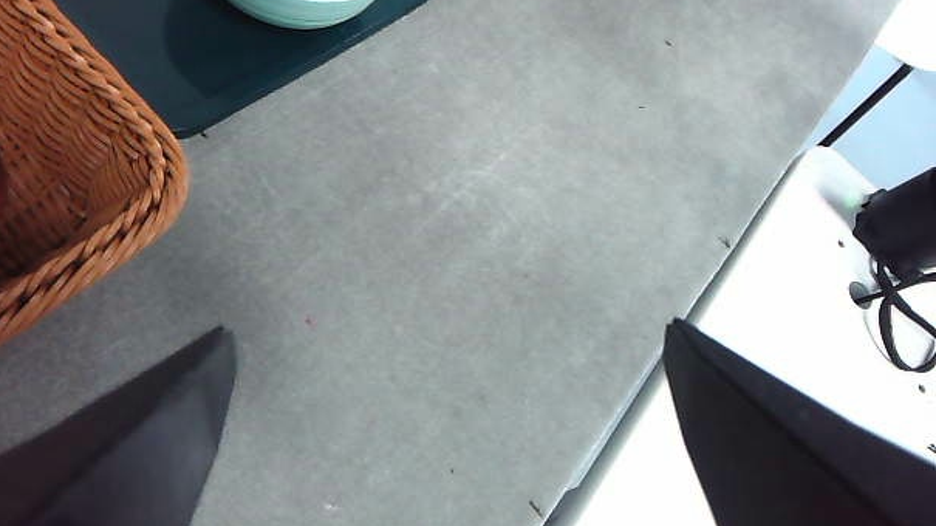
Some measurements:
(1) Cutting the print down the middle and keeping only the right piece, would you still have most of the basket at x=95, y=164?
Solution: no
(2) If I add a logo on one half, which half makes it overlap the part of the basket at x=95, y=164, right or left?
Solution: left
